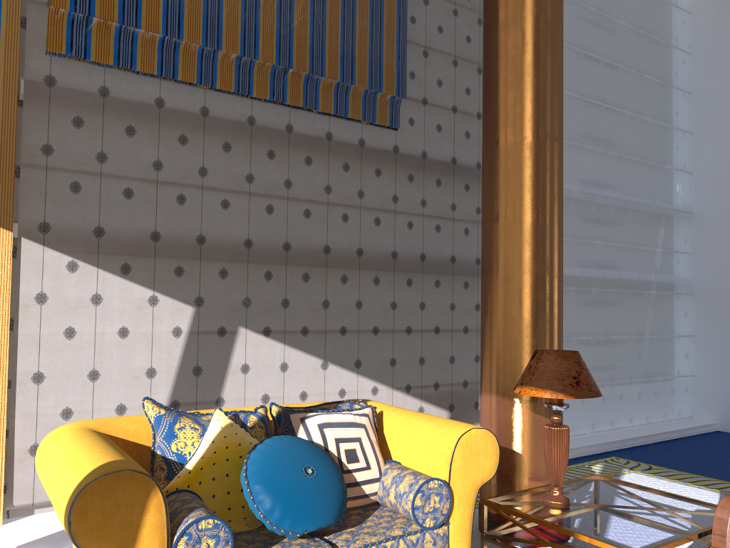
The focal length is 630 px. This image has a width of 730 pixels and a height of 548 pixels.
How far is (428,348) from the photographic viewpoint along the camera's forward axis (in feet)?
18.1

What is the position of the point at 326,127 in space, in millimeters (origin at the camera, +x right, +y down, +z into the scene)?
(-409, -1210, 4995)

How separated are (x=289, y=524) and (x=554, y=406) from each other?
1.50 m

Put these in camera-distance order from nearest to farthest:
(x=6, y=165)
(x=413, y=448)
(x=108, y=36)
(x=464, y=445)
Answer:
1. (x=464, y=445)
2. (x=413, y=448)
3. (x=6, y=165)
4. (x=108, y=36)

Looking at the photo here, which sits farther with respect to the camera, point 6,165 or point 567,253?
point 567,253

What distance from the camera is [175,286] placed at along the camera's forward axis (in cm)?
427

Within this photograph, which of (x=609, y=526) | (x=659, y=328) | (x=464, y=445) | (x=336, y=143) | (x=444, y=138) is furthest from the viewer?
(x=609, y=526)

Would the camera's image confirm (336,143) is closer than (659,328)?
Yes

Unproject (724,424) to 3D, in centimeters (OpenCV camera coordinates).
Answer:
(406, 169, 741)

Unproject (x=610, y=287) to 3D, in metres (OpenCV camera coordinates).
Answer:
(2.50, 0.08, 6.80)

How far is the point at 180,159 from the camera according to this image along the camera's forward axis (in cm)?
432

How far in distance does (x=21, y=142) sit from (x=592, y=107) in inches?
212

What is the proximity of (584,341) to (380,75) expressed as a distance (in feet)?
11.2

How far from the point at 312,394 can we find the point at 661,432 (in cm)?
409

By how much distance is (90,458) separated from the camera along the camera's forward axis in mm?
2208

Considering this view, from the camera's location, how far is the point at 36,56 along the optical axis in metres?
3.83

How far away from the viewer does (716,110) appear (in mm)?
7630

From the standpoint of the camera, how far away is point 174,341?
426 cm

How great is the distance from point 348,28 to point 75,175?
2.34 m

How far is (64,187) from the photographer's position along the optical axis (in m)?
3.90

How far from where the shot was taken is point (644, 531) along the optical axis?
10.1 metres

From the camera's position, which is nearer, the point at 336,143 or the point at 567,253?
the point at 336,143

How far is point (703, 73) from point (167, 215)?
6796 mm
